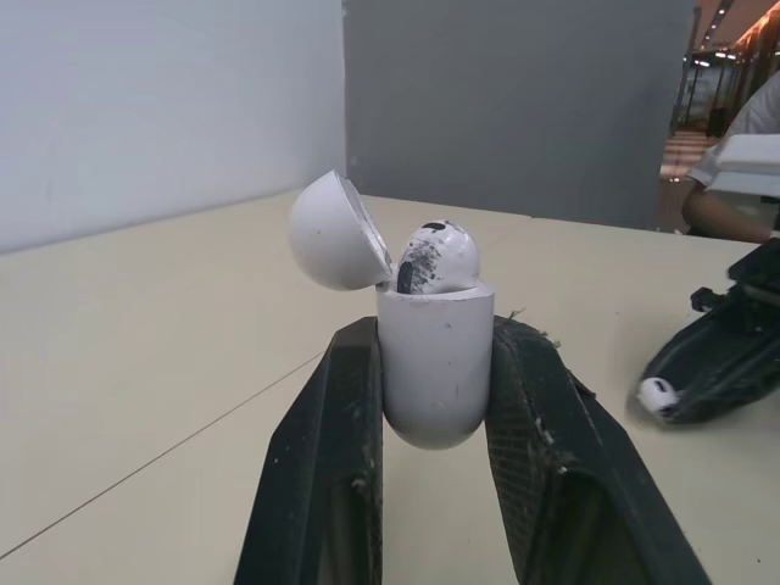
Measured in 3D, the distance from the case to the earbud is 20 centimeters.
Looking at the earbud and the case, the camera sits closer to the case.
